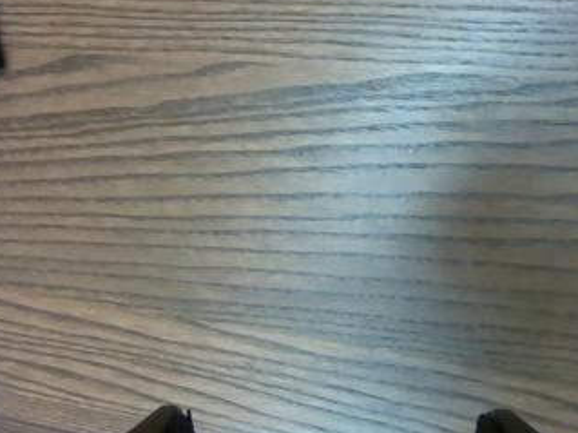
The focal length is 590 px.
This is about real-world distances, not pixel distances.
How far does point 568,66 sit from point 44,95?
0.233 m

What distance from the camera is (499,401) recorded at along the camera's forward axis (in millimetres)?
243

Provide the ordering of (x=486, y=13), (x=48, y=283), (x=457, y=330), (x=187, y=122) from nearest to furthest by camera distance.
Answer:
(x=486, y=13), (x=457, y=330), (x=187, y=122), (x=48, y=283)

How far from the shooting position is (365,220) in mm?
249

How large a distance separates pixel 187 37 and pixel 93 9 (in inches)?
1.89

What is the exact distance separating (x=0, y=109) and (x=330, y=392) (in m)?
0.209

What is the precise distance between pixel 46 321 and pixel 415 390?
18.9 centimetres

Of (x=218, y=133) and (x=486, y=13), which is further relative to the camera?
(x=218, y=133)

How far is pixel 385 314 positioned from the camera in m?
0.253

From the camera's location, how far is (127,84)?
273 millimetres

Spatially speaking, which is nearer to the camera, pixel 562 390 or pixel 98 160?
pixel 562 390

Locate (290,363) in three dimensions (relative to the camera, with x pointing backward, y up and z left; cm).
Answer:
(-27.0, -6.8, -0.1)

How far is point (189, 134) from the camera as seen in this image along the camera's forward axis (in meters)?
0.268

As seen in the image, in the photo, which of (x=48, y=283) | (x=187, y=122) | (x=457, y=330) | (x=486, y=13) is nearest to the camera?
(x=486, y=13)

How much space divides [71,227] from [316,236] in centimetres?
12.4

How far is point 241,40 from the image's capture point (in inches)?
9.98

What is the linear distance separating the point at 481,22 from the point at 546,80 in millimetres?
34

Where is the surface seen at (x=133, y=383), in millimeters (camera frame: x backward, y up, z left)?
(-298, -83, 77)

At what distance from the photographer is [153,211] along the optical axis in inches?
11.00

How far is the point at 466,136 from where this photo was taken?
231 millimetres

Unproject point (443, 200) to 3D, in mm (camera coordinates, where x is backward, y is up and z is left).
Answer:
(-238, 7, -63)

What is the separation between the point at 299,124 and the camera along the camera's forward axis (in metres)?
0.251
